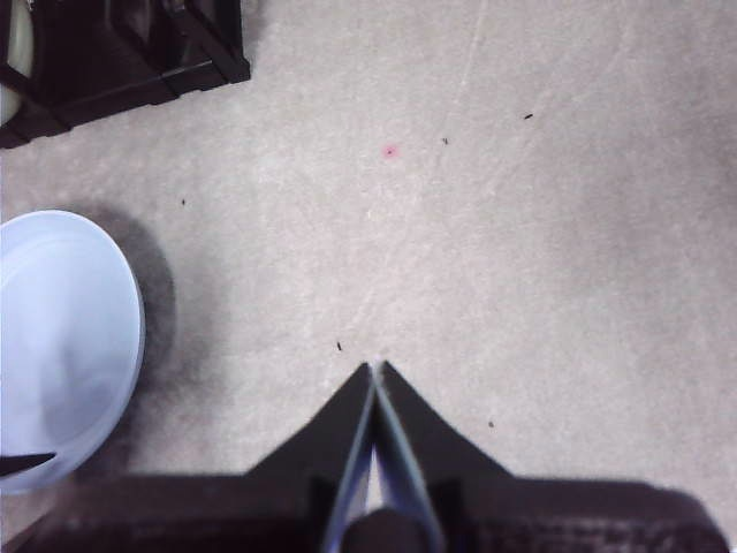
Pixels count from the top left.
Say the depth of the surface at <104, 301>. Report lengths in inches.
15.2 in.
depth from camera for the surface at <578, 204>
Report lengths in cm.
30.2 cm.
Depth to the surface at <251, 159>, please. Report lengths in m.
0.374 m.
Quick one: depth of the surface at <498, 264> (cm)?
30.9 cm.
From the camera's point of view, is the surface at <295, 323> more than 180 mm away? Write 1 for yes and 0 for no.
1
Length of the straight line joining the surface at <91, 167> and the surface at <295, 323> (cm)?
22.3 cm.
